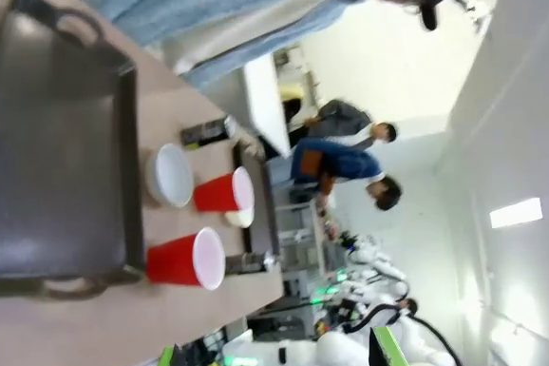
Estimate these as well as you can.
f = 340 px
<question>If the red cup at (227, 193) and the tray at (58, 200) were moved into a crowded drawer, which would need the larger clear patch, the tray at (58, 200) or the red cup?</question>
<answer>the tray</answer>
<question>In a smallest-to-largest lineup, would putting the tray at (58, 200) before the red cup be a mistake?</question>
<answer>yes</answer>
